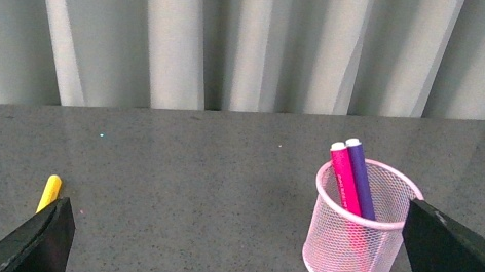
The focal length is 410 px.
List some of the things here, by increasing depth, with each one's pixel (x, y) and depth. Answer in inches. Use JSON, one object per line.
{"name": "purple marker", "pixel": [356, 151], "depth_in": 13.3}
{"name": "pink marker", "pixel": [341, 163], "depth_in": 13.4}

